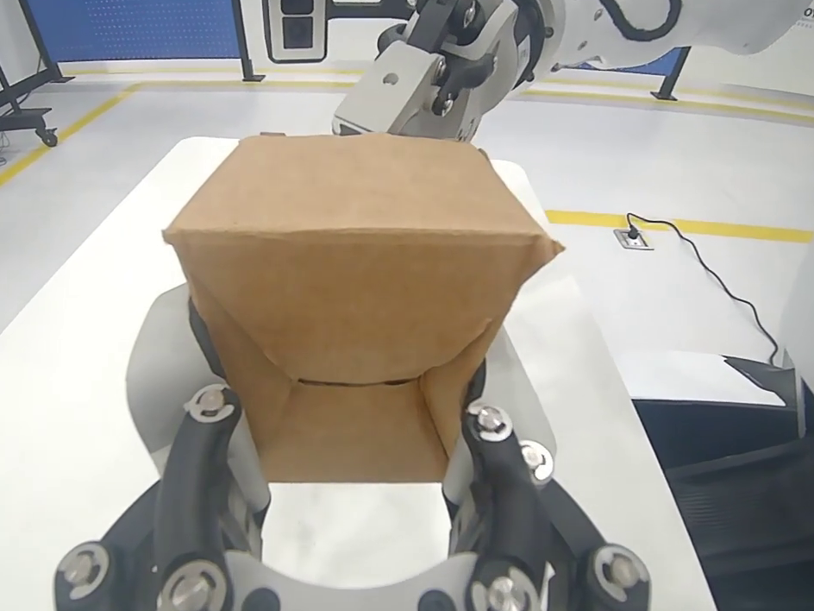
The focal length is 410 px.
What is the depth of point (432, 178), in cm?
9.9
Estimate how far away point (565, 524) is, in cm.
7.6
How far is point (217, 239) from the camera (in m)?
0.08
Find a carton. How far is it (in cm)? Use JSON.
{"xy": [356, 261], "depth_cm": 8.2}
